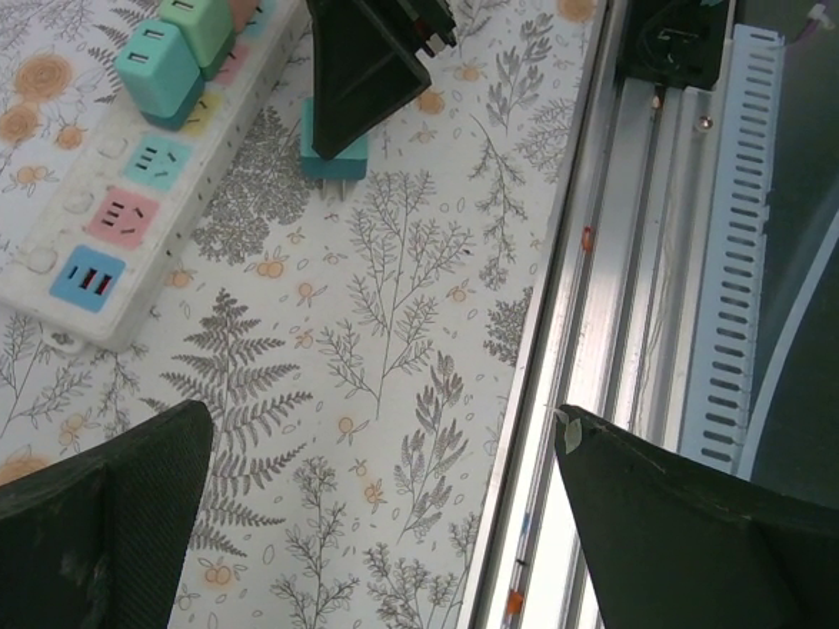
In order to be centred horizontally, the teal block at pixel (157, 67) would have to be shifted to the right.
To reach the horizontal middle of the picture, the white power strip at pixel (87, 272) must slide right.
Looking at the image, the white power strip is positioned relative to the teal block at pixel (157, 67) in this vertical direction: down.
